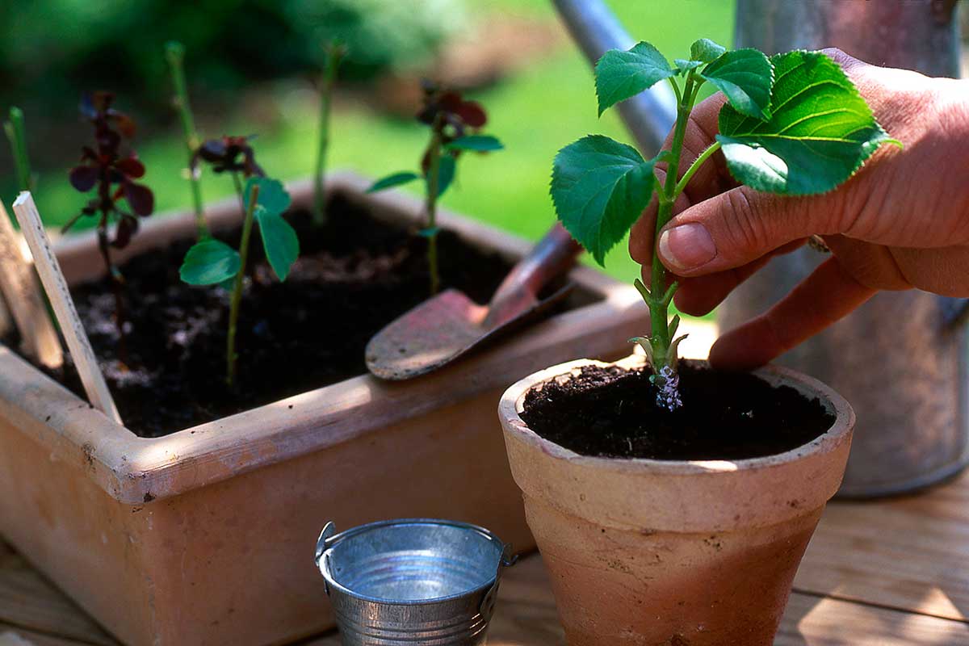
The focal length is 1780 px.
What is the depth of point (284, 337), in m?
0.873
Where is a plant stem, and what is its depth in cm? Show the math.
Pixel: (660, 220)
Opposite edges: (655, 368), (690, 74)
Size in the image = sqrt((690 - 655)^2 + (368 - 74)^2) = 296 px
Actual size: about 11.4 cm
Depth = focal length * actual size / size in the image = 1780 * 11.4 / 296 = 68.6 cm
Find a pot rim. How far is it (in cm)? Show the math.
Pixel: (678, 467)
Opposite edges: (501, 418), (849, 427)
Size in the image = sqrt((849 - 501)^2 + (427 - 418)^2) = 348 px
Actual size: about 13.0 cm
Depth = focal length * actual size / size in the image = 1780 * 13.0 / 348 = 66.5 cm
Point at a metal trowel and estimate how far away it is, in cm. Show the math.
Pixel: (468, 316)
Opposite edges: (369, 369), (578, 251)
Size in the image = sqrt((578 - 369)^2 + (369 - 251)^2) = 240 px
Actual size: about 11.2 cm
Depth = focal length * actual size / size in the image = 1780 * 11.2 / 240 = 83.1 cm
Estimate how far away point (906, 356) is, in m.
0.838
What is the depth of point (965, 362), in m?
0.863
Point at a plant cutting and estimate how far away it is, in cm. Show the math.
Pixel: (755, 144)
Opposite edges: (580, 242), (836, 65)
Size in the image = sqrt((836 - 580)^2 + (242 - 65)^2) = 311 px
Actual size: about 11.2 cm
Depth = focal length * actual size / size in the image = 1780 * 11.2 / 311 = 64.1 cm
